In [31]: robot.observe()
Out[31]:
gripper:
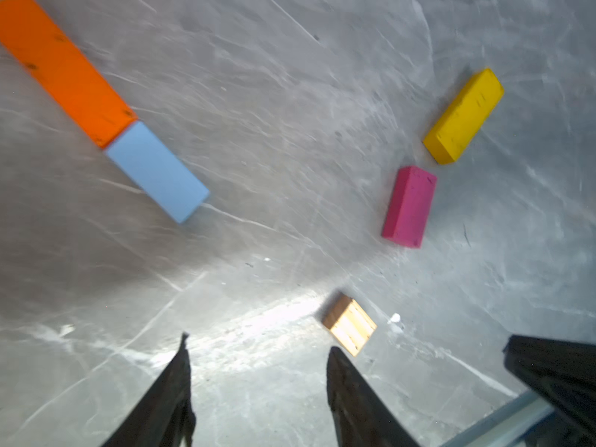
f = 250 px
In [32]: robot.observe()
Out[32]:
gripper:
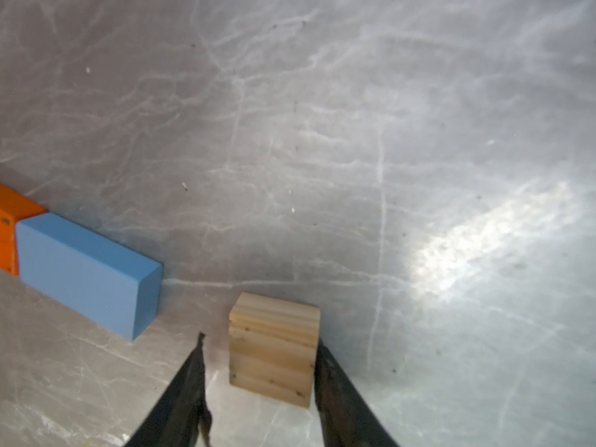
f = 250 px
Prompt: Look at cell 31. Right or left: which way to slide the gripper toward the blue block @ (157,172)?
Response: Left

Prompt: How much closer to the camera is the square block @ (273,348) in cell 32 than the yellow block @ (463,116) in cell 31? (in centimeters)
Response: 14.0 centimeters

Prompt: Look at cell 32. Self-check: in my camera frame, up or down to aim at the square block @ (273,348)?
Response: Up

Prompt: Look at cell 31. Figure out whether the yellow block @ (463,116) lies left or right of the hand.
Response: Right

